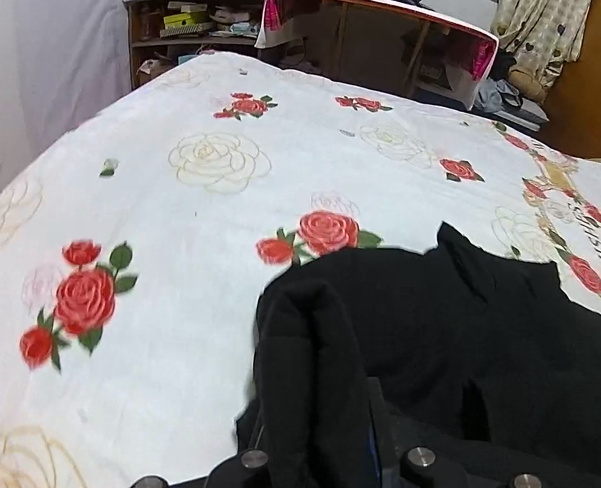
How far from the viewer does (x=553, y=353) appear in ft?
1.110

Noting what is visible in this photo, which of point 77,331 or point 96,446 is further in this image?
point 77,331

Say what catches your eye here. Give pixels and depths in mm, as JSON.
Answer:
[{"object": "large black garment", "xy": [510, 340], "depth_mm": 346}]

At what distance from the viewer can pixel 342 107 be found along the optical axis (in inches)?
34.18

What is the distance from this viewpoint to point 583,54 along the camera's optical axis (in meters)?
1.148

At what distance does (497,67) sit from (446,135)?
88.1 centimetres

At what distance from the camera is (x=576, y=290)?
19.17 inches

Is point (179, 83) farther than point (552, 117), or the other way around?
point (552, 117)

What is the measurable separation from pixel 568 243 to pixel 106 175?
897 mm

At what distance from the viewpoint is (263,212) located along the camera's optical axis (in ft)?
1.693

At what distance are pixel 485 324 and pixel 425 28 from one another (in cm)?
128.6

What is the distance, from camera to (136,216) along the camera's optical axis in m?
0.465

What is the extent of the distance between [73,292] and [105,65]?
4.801 ft

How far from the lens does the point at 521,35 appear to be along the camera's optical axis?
1.306 meters

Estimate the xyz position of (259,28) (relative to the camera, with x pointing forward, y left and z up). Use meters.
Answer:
(1.361, 0.205, 0.985)

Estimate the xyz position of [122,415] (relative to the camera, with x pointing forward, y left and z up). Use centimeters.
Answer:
(27.5, 17.6, -15.5)

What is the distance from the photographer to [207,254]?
1.443ft

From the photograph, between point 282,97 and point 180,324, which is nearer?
point 180,324
